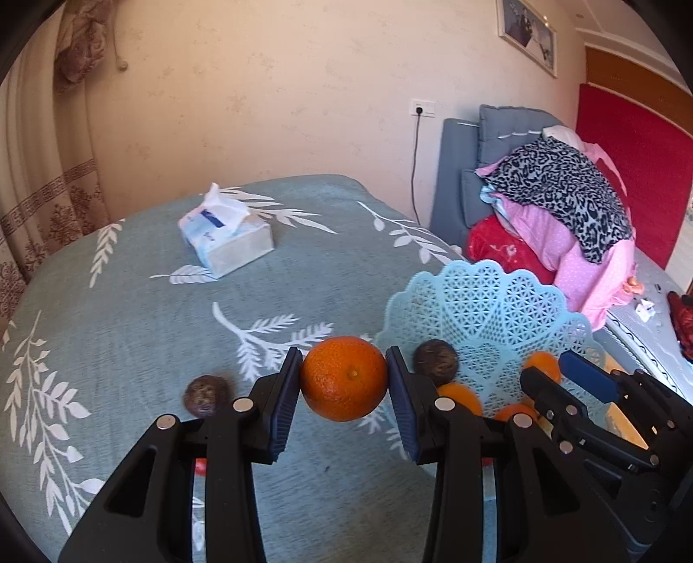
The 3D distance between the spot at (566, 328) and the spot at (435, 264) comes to 18.4 cm.
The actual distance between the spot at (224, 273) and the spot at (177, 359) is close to 12.7 cm.
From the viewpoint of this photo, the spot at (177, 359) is 21.7 cm away.
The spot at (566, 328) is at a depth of 19.3 cm.
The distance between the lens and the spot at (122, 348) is 21.3 cm.
